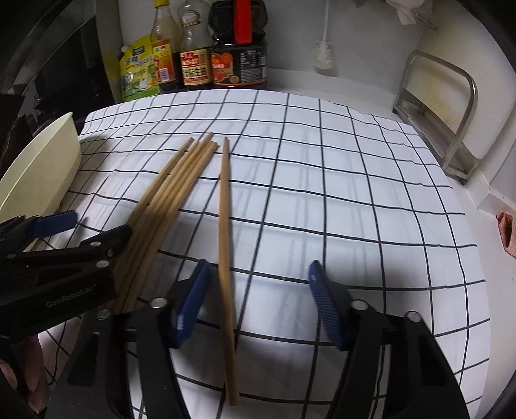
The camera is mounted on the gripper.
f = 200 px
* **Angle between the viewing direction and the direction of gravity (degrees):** 38
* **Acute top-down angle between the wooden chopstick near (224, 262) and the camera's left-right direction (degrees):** 85
